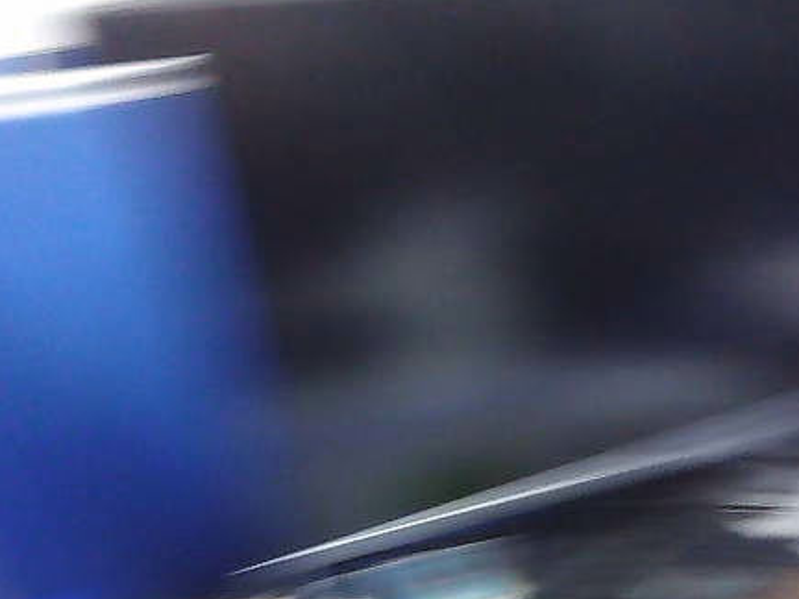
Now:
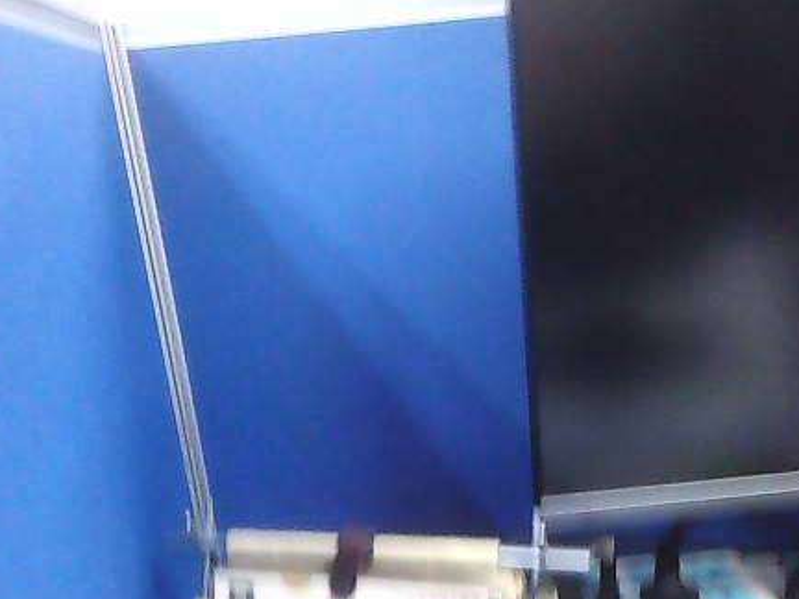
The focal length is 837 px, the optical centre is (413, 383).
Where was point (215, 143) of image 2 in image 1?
out of view
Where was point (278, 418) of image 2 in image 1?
[11, 498]
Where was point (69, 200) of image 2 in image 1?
out of view
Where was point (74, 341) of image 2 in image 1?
out of view
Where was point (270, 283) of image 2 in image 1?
out of view
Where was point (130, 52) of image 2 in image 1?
out of view
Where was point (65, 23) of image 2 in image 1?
out of view
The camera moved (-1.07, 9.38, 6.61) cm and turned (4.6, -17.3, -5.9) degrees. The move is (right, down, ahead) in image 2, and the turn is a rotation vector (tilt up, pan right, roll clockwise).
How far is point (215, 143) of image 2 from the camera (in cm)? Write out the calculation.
Match in image 1: out of view, so can't triangulate
Estimated depth ≈ 56.9 cm
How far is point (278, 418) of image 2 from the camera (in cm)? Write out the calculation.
Match in image 1: (11, 498)
Lens distortion: small
Corrected for the turn = (11, 498) rotated by (-4.6, 17.3, 5.9) degrees = (275, 527)
Shift in y = 527 − 418 = 109 px
Pixels from centre = 527 − 383 = 144 px
Depth = (focal length × move down − pixels from centre × move ahead) ÷ shift = (837 × 9.38 − 144 × 6.61) ÷ 109 = (7851.06 − 951.84) ÷ 109 = 6899.22 ÷ 109 = 63.3 cm
